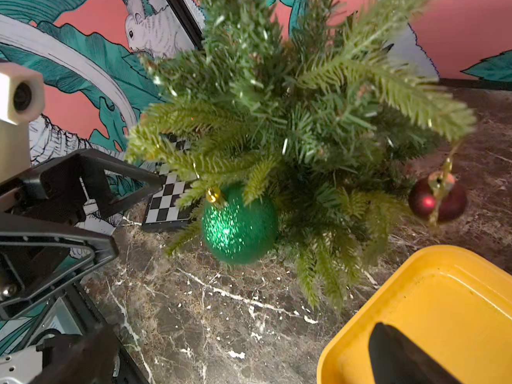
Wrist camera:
[request] to point at the dark red ball seen at (454, 200) how must the gripper move in left right and up down
(Unit: m)
[reply] 0.114 right and 0.023 up
[request] whats the distance to the green ball seen at (239, 228) from the gripper fingers
(Unit: m) Just the number.
[reply] 0.081
[request] How far forward of the tool tip is the dark red ball seen at (454, 200), along the tool axis? (Unit: m) Just the number.
[reply] 0.060
